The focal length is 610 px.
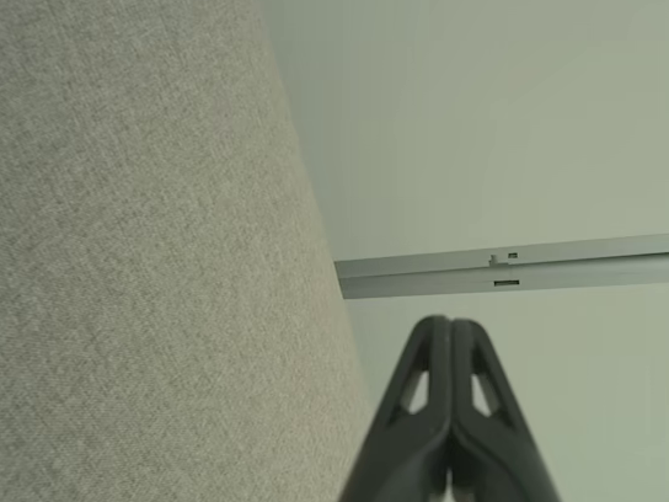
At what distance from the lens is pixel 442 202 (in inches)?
28.52

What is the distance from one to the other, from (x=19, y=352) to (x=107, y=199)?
2.36 inches

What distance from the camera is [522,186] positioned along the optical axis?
69.4 cm

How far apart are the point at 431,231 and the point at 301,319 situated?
0.41m

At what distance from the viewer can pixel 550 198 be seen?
2.268 ft

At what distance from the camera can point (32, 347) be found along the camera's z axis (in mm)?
177

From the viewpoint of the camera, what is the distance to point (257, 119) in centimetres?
33.9

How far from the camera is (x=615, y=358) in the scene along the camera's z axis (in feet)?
2.52

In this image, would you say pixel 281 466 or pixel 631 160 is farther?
pixel 631 160

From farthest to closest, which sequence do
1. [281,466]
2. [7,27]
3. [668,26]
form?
1. [668,26]
2. [281,466]
3. [7,27]

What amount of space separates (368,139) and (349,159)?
0.03m

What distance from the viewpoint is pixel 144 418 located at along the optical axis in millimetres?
217

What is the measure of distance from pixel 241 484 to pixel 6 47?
0.619ft

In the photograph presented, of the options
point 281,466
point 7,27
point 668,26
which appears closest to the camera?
point 7,27

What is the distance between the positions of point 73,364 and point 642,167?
63.3 cm

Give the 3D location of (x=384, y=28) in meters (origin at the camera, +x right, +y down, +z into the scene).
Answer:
(0.052, -0.225, 0.640)

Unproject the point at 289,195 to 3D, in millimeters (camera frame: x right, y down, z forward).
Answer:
(-26, -32, 374)

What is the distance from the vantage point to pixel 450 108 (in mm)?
668

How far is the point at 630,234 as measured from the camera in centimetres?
68.6

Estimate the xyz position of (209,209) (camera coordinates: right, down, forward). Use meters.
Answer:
(-0.053, -0.017, 0.276)

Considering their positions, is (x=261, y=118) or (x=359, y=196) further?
(x=359, y=196)

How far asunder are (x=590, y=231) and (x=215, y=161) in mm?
543
